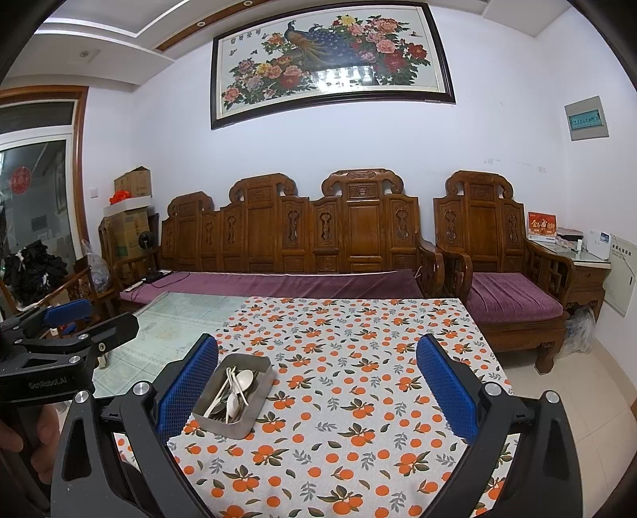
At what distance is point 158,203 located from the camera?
193.1cm

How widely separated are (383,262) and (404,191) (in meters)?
0.478

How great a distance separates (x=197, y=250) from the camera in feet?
5.963

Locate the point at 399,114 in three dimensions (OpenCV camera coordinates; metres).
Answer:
(0.535, -1.004, 1.304)

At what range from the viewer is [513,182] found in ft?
3.967

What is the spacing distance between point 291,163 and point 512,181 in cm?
156.6

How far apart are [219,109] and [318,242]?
4.424ft

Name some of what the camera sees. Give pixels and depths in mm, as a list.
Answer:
- tin (223,424): 351 mm

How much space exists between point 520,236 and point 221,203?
2204 mm

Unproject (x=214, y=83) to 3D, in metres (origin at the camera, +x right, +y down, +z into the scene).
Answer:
(-0.848, -1.533, 1.466)

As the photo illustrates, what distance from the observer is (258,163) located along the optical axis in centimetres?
162.0

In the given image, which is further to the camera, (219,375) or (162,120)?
(162,120)

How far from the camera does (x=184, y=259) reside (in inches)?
73.05

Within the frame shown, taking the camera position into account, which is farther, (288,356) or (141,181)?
(141,181)

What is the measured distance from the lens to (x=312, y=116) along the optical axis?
4.717 ft

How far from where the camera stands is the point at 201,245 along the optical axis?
180.3 cm

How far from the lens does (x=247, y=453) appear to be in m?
0.336

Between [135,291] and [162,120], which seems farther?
[162,120]
